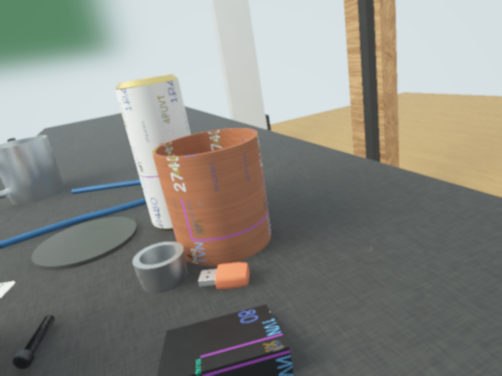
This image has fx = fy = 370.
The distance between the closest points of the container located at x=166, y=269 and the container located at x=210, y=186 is 6 millimetres.
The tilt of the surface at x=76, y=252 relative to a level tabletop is 0°.
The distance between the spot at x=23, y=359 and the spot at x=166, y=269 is 88 millimetres.
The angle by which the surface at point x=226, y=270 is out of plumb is 89°.
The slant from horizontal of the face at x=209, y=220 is 88°.
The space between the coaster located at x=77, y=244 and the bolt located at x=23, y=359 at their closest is 72 millimetres.
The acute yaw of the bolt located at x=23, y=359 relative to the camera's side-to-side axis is 85°.
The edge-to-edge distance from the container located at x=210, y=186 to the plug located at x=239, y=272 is 13 millimetres.
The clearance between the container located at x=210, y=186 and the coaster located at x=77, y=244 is 54 millimetres.
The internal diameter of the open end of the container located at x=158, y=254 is 26 millimetres.
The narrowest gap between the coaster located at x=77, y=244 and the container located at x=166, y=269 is 61 millimetres.
